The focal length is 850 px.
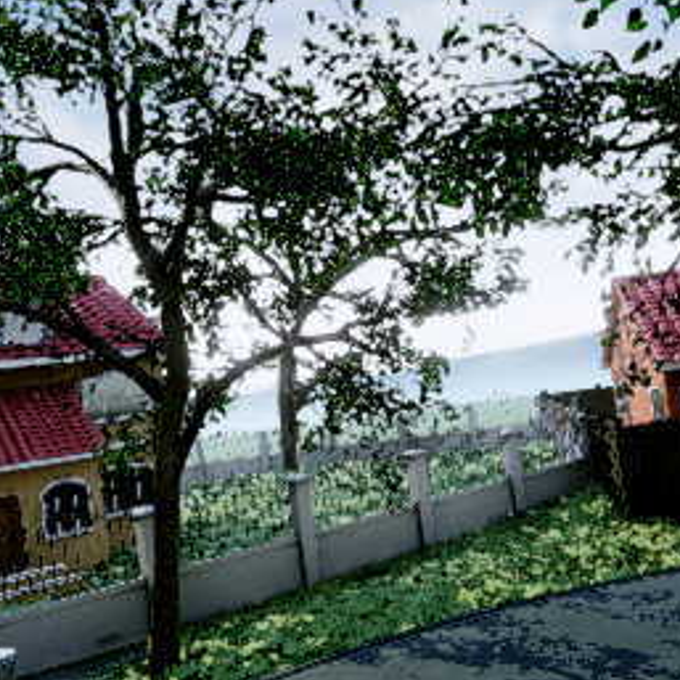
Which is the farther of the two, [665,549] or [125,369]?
[665,549]

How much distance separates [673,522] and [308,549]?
914cm

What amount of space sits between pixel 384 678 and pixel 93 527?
47.5ft

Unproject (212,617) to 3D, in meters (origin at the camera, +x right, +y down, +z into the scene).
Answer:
(-2.53, 5.88, 18.48)

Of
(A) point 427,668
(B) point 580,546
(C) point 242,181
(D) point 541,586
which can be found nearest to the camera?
(A) point 427,668

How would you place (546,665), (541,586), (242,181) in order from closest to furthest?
(546,665) < (242,181) < (541,586)

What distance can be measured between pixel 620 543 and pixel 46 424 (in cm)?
1660

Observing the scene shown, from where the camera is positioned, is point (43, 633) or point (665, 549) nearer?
point (43, 633)

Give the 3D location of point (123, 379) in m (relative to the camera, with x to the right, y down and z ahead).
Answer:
(-6.85, 1.30, 28.86)

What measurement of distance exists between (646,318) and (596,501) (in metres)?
7.73

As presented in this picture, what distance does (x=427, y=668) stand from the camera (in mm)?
13432

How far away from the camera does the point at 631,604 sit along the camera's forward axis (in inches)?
585

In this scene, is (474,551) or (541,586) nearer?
(541,586)

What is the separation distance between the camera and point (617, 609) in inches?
578

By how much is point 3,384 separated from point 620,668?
20530mm

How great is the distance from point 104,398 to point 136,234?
42.6ft

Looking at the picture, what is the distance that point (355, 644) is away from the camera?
15.3m

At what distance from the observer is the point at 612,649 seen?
12.8 meters

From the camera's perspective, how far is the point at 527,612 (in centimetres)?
1545

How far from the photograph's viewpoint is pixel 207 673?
1474 centimetres

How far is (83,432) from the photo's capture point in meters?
26.1

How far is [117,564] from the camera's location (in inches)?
1012

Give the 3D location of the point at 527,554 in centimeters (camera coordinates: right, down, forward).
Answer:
(455, 508, 1969)
